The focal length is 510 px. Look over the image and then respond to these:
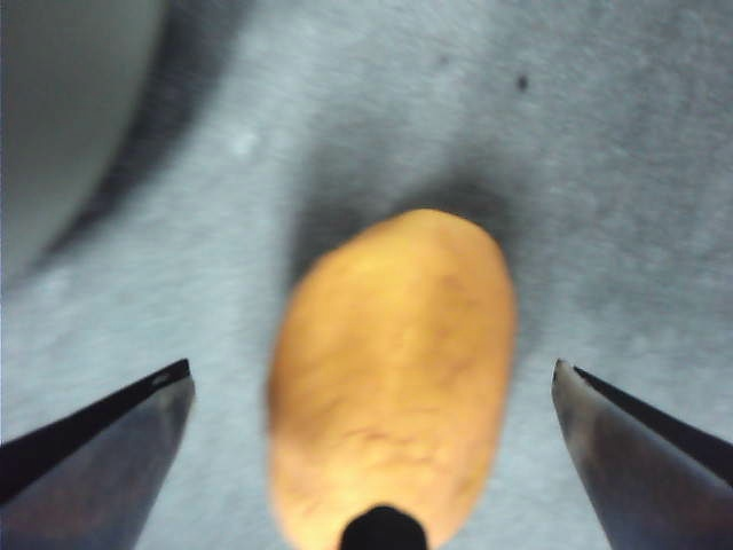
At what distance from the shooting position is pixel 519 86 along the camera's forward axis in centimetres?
15.4

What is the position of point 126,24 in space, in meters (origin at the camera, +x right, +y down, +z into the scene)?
(-0.060, -0.060, 0.125)

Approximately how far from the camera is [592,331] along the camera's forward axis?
159mm

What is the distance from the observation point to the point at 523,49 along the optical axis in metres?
0.153

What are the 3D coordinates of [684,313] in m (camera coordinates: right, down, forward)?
(0.093, 0.012, 0.156)

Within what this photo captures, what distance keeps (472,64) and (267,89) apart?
6.4cm

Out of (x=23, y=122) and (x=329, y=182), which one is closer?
(x=23, y=122)

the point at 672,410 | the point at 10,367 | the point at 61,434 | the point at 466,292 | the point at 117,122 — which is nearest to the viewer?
the point at 61,434

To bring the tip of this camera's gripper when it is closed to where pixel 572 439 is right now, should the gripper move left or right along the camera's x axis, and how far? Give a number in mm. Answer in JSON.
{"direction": "right", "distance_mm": 46}

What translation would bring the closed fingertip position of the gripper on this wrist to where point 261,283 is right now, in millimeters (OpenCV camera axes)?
(-37, -23, 36)

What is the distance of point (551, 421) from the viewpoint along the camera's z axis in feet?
0.537

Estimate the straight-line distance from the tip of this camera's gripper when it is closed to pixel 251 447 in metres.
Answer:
0.068

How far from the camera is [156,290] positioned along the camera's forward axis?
0.174 metres

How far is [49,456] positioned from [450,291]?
78 mm

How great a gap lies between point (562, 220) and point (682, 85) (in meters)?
0.050

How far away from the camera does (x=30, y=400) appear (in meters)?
0.184

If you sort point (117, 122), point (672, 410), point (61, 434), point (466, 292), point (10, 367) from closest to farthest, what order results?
point (61, 434)
point (466, 292)
point (117, 122)
point (672, 410)
point (10, 367)

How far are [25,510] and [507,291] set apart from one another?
103 millimetres

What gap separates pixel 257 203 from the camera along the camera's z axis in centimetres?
16.7

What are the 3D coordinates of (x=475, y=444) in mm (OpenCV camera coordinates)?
(22, 37, 111)

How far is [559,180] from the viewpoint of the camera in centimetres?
15.6

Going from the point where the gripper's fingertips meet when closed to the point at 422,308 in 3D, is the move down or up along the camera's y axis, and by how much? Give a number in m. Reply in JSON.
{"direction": "up", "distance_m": 0.018}

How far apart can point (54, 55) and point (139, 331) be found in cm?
9.6

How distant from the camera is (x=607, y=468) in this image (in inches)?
4.27

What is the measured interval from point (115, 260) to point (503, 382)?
133 mm

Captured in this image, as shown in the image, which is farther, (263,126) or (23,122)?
(263,126)

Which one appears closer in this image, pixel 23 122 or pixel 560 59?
pixel 23 122
